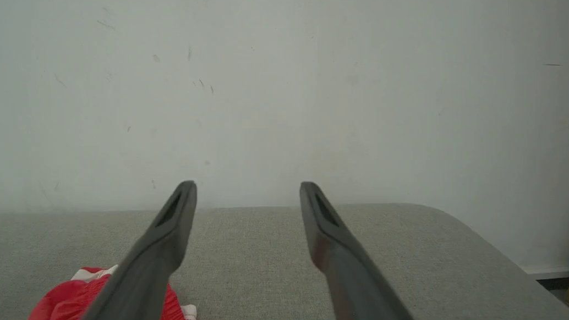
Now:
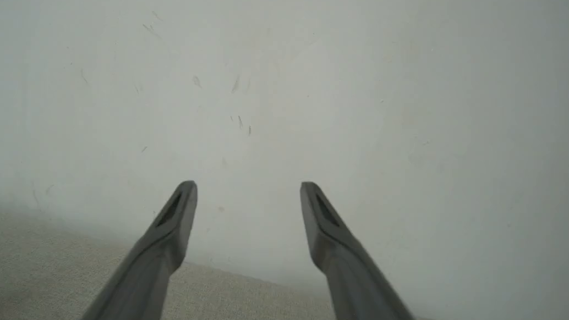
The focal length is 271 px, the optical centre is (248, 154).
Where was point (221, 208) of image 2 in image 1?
[206, 161]
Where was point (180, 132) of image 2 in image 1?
[155, 106]
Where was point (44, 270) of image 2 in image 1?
[77, 233]
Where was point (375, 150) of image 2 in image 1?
[316, 80]
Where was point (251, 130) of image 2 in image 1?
[213, 89]
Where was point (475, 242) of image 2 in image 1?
[413, 135]
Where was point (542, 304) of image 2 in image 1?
[481, 173]
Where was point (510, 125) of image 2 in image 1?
[417, 32]
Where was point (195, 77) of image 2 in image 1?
[154, 56]
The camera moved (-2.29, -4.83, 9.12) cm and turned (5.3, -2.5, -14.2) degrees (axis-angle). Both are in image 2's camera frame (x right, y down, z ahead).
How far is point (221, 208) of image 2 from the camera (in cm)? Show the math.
Match in image 1: (206, 161)
Lens distortion: small
With the camera's turn undone = (206, 161) rotated by (-5.3, 2.5, 14.2) degrees = (214, 177)
Parallax in y = 177 - 208 = -31 px
Pixels from centre = 177 - 154 = 23 px
Depth = (focal length · move down - pixels from centre · move ahead) / parallax = (271 · (-4.83) - 23 · 9.12) / (-31) = (-1308.93 - 209.76) / (-31) = -1518.69 / (-31) = 49.0 cm
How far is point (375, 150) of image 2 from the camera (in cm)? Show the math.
Match in image 1: (316, 80)
Lens distortion: small
With the camera's turn undone = (316, 80) rotated by (-5.3, 2.5, 14.2) degrees = (340, 125)
Parallax in x = 340 - 375 = -35 px
Pixels from centre = 340 - 248 = 92 px
Depth = (focal length · move right - pixels from centre · move ahead) / parallax = (271 · (-2.29) - 92 · 9.12) / (-35) = (-620.59 - 839.04) / (-35) = -1459.63 / (-35) = 41.7 cm
